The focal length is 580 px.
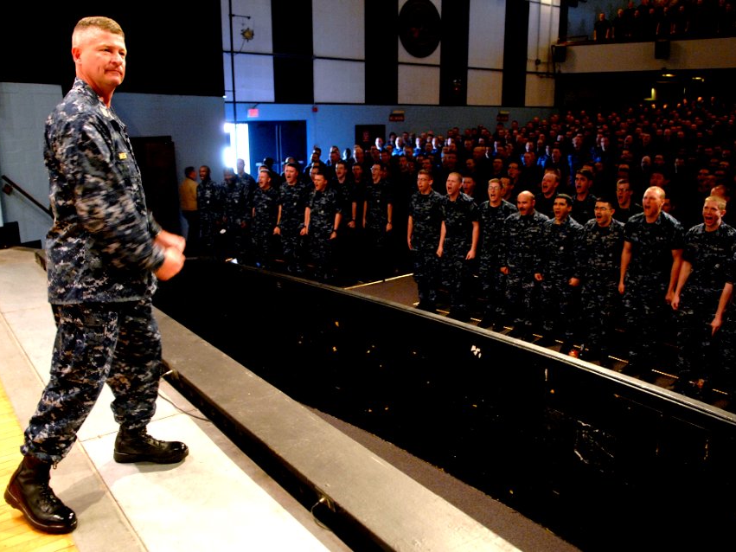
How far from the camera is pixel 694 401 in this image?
104 inches

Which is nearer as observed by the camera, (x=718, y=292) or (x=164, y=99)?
(x=718, y=292)

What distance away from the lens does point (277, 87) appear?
14109 millimetres

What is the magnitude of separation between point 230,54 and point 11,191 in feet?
23.5

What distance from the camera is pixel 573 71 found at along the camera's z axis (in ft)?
69.2

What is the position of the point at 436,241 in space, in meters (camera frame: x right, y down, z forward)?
(0.88, -0.44, 7.51)

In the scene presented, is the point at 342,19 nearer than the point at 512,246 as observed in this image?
No

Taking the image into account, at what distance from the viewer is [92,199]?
1877mm

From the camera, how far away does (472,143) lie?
508 inches

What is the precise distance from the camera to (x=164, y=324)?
4.33 m

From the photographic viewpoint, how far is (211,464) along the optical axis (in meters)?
2.48

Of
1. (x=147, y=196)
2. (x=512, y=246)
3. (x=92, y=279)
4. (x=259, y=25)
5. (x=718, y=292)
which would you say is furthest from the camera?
(x=259, y=25)

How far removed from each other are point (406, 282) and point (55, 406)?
7373mm

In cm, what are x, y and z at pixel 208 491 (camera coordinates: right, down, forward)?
(-63, 84, 228)

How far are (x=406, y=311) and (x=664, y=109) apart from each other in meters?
19.3

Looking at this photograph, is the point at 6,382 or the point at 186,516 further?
the point at 6,382

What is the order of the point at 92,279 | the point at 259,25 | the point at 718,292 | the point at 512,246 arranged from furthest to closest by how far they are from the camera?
the point at 259,25, the point at 512,246, the point at 718,292, the point at 92,279

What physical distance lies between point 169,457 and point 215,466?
197 millimetres

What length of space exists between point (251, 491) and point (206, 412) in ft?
3.12

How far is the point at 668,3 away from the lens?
18912 millimetres

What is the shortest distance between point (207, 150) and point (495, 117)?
38.5 ft

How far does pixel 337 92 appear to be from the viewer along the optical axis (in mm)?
15489

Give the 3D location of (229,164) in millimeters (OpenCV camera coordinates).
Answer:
(-3092, -2483, 13004)
